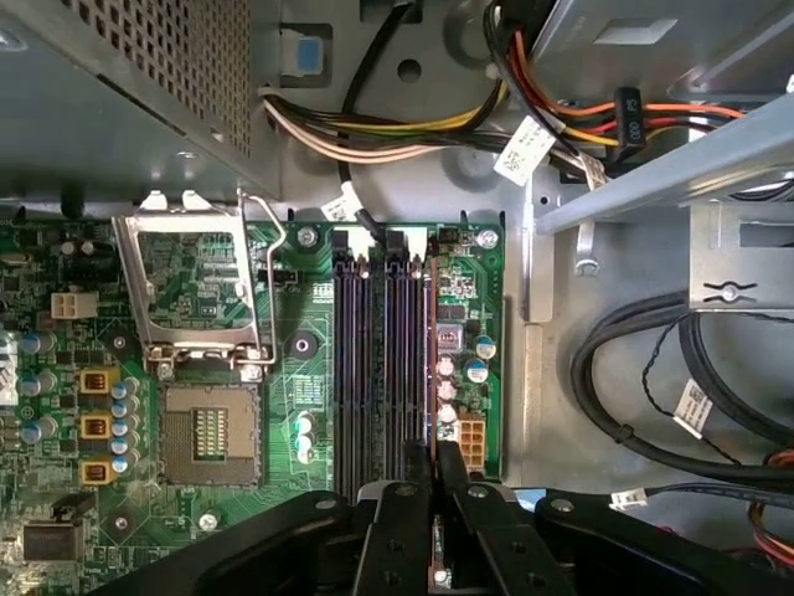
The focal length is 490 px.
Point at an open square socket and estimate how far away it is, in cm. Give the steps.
Pixel: (212, 435)
Endpoints: (160, 434), (259, 434)
Size in the image = 259 − 160 = 99 px
Real size ≈ 4.1 cm
Distance from the camera = focal length × real size ÷ size in the image = 490 × 4.1 ÷ 99 = 20.3 cm
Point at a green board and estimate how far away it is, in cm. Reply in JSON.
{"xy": [299, 411], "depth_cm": 20.0}
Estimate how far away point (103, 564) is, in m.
0.202
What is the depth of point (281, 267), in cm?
19.6
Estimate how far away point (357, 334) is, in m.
0.193
